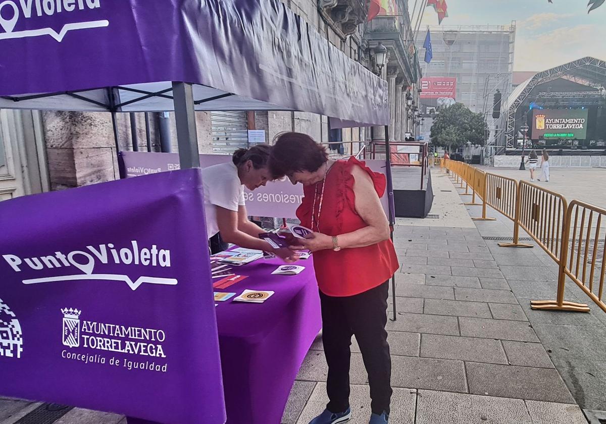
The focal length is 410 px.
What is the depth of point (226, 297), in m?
2.725
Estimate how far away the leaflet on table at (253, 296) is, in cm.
269.9
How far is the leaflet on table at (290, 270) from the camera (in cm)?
321.5
